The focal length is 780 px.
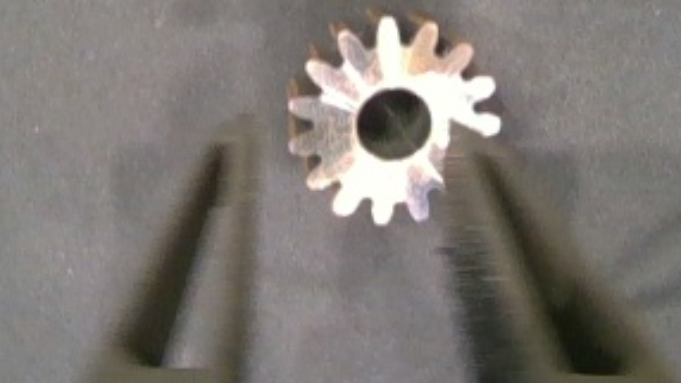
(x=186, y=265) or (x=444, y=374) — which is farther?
(x=444, y=374)

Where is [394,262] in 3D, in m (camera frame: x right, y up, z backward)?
(0.013, -0.018, -0.196)

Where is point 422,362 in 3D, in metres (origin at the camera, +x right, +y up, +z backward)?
(0.021, -0.045, -0.206)

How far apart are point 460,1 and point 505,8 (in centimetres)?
1.1

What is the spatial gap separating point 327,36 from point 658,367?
0.370 ft

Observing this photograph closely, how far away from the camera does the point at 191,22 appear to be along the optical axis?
0.565ft

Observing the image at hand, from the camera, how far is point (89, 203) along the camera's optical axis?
18.3cm

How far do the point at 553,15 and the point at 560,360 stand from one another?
109mm

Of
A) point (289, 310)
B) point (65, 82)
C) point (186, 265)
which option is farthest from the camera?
point (289, 310)

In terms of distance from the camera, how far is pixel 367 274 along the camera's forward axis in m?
0.20

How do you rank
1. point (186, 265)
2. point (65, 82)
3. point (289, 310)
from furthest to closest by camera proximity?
point (289, 310) > point (65, 82) > point (186, 265)

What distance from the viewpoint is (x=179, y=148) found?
0.595 ft

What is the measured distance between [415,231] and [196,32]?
7.2 cm

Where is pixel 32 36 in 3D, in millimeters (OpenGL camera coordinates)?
(-70, 35, -170)

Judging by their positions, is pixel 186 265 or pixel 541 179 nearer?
pixel 186 265

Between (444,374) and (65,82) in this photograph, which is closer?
(65,82)

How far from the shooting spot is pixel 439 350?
205 millimetres

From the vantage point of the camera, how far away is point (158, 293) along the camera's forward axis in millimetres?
89

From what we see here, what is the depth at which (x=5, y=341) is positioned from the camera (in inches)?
7.58

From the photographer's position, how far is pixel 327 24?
0.575ft

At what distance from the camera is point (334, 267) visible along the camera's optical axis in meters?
0.20

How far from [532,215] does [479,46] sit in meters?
0.09

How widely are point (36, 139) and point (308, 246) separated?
0.07 m
